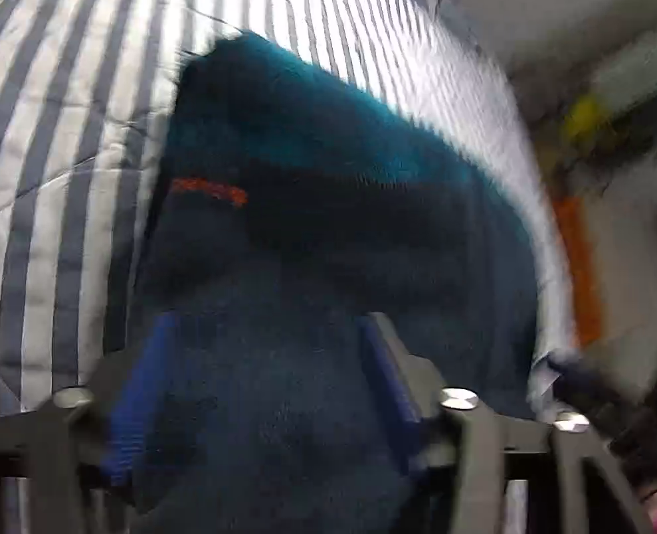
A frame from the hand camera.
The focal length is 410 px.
Prompt: Depth to pixel column 471, row 40, please. Tell me briefly.
Response: The z-distance from the camera to pixel column 471, row 40 is 0.740 meters.

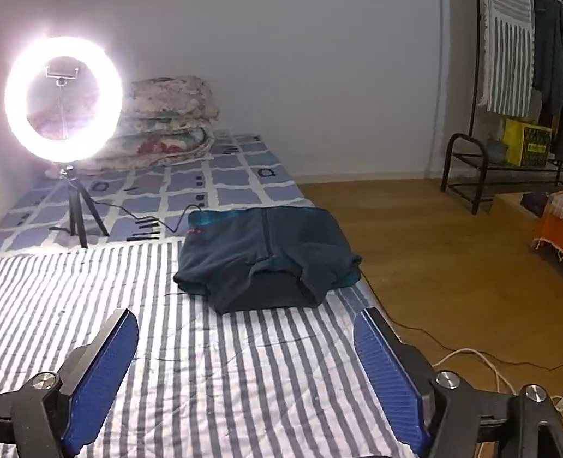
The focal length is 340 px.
Prompt: Depth to pixel column 411, row 231, please. Tell me briefly.
Response: The z-distance from the camera to pixel column 411, row 231 is 1.693 meters.

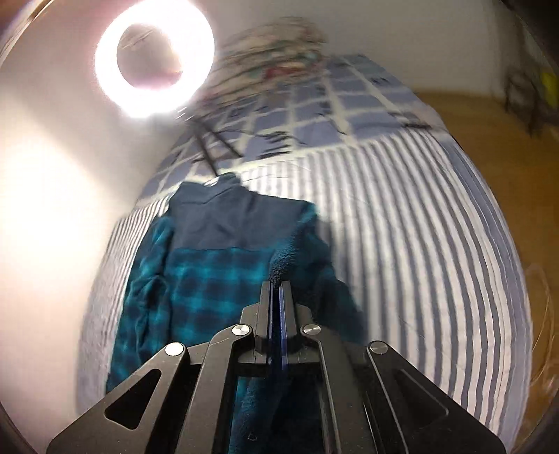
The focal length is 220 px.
Prompt: Depth to pixel column 244, row 210, please. Tell me briefly.
Response: The z-distance from the camera to pixel column 244, row 210 is 0.345 meters.

